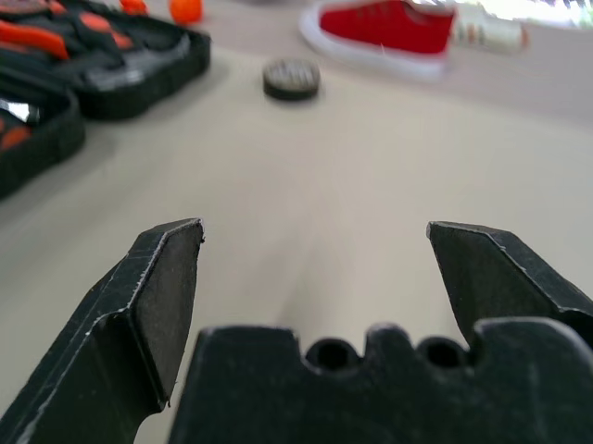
Query: Hey, which is nearer the camera, the point at (176, 231) or the point at (140, 35)?
Result: point at (176, 231)
Query: Check whether the distance from the camera to the point at (463, 269) is below 5cm.
Result: Nope
Query: Can you tell me which is farther away, the point at (170, 40) or the point at (159, 274)?
Result: point at (170, 40)
Query: The point at (524, 256) and the point at (44, 110): which of them is farther from the lens?
Result: point at (44, 110)
